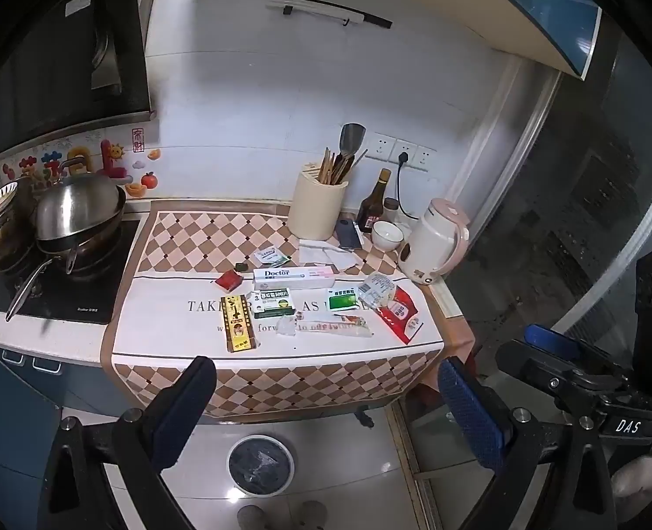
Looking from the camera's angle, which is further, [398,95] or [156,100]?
[398,95]

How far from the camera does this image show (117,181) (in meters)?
0.675

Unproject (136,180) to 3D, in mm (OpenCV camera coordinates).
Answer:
(-630, -291, 700)

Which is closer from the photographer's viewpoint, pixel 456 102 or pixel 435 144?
pixel 456 102

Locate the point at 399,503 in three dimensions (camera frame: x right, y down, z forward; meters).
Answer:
(0.357, 1.143, 0.880)

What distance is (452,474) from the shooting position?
771mm

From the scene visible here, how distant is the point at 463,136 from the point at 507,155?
0.183 m

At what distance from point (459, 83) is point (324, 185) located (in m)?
0.591

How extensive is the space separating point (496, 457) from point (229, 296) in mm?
630

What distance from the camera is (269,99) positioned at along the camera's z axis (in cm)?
64.2

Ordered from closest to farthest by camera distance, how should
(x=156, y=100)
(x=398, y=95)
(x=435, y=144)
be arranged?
1. (x=156, y=100)
2. (x=398, y=95)
3. (x=435, y=144)

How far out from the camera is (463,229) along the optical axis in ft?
2.142

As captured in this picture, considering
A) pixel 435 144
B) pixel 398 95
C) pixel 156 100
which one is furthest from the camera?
pixel 435 144

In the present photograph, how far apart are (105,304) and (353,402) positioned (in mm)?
773

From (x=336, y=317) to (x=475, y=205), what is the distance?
2.155ft

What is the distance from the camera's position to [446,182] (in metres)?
0.965

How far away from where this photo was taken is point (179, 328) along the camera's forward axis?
1.717 feet

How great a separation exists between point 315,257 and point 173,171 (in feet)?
1.775

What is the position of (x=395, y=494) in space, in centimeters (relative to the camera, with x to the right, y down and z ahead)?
(33.8, 110.5, 91.4)

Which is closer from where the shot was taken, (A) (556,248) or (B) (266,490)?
(A) (556,248)

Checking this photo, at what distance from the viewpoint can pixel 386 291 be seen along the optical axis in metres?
0.755

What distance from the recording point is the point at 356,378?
0.643m

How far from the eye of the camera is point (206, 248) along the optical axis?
2.350ft
